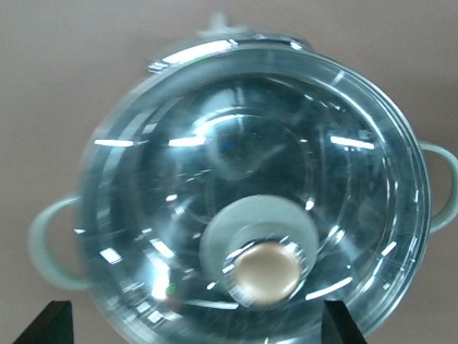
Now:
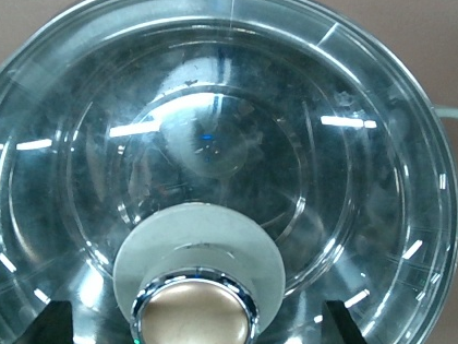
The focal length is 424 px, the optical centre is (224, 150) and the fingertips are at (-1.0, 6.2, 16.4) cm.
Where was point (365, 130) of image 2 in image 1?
[364, 150]
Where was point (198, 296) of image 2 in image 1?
[271, 254]
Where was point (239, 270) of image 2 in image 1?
[295, 237]
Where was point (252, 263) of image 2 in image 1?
[300, 235]
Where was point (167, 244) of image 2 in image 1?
[245, 221]
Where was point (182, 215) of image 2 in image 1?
[255, 202]
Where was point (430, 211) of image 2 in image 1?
[410, 213]
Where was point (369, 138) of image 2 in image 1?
[366, 155]
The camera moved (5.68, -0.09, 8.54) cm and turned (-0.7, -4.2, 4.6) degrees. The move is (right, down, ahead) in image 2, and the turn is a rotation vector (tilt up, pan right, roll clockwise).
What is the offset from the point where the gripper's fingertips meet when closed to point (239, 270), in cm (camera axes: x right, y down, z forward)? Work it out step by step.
Match in image 1: (295, 237)
Lens distortion: small
With the camera's turn undone = (295, 237) rotated by (0.7, 4.2, -4.6) degrees = (334, 226)
Parallax in x = 334 − 239 = 95 px
Pixels from centre = 334 − 224 = 110 px
Depth = (focal length × move right − pixels from centre × move ahead) / parallax = (424 × 5.68 − 110 × 8.54) / 95 = (2408.32 − 939.4) / 95 = 1468.92 / 95 = 15.5 cm
Right of the camera = (x − centre x) × depth / focal length = (239 − 224) × 15.5 / 424 = 0.5 cm
Down from the camera = (y − centre y) × depth / focal length = (270 − 150) × 15.5 / 424 = 4.4 cm
From the fingertips = (right, down, depth) − fingertips = (0.5, 4.4, 15.5) − (-1.0, 6.2, 16.4) = (1.5, -1.8, -0.9) cm
Would the fingertips close on that exact spot? no
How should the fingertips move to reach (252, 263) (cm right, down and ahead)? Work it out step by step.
Match in image 1: (300, 235)
Lens distortion: small
With the camera's turn undone = (300, 235) rotated by (0.7, 4.2, -4.6) degrees = (339, 223)
Parallax in x = 339 − 252 = 87 px
Pixels from centre = 339 − 224 = 115 px
Depth = (focal length × move right − pixels from centre × move ahead) / parallax = (424 × 5.68 − 115 × 8.54) / 87 = (2408.32 − 982.1) / 87 = 1426.22 / 87 = 16.4 cm
Right of the camera = (x − centre x) × depth / focal length = (252 − 224) × 16.4 / 424 = 1.1 cm
Down from the camera = (y − centre y) × depth / focal length = (263 − 150) × 16.4 / 424 = 4.4 cm
From the fingertips = (right, down, depth) − fingertips = (1.1, 4.4, 16.4) − (-1.0, 6.2, 16.4) = (2.1, -1.8, 0.0) cm
Would the fingertips close on that exact spot? maybe
